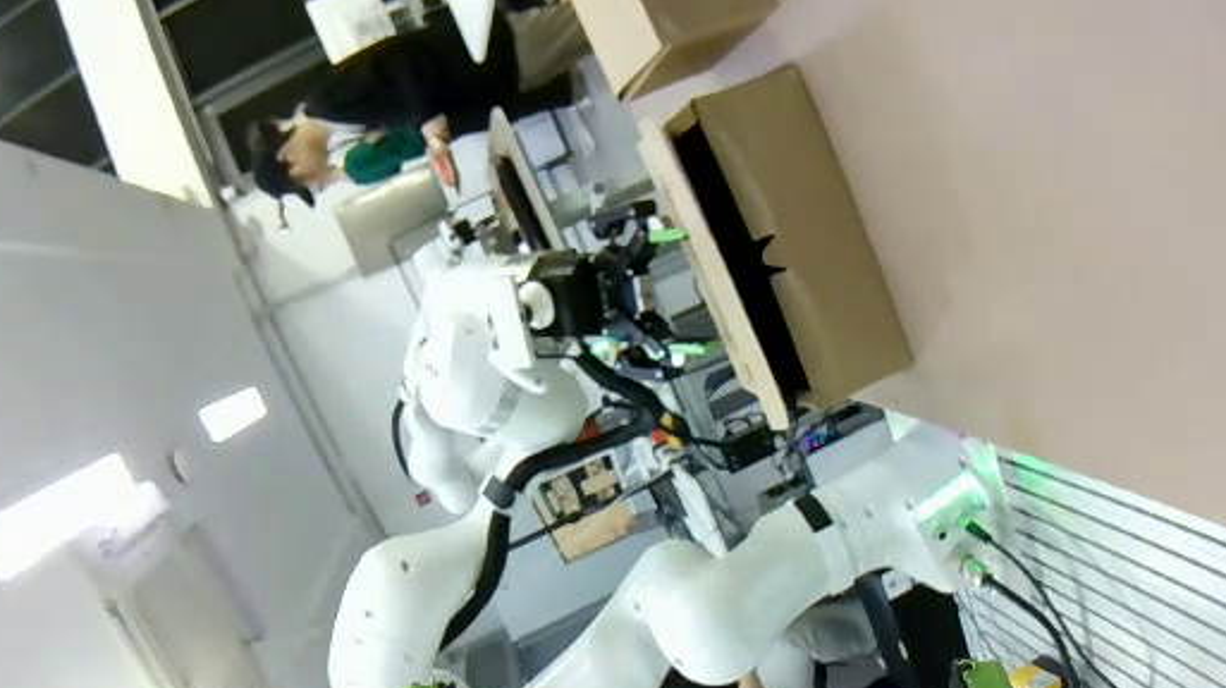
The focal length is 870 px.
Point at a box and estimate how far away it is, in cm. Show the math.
Position in the image: (744, 170)
Edges: (713, 94), (844, 397)
Apparent size = sqrt((844 - 713)^2 + (397 - 94)^2) = 330 px
True size ≈ 23.6 cm
Distance = focal length * true size / apparent size = 870 * 23.6 / 330 = 62.2 cm
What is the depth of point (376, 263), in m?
5.636
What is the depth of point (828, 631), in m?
2.891
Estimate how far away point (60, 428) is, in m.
2.645
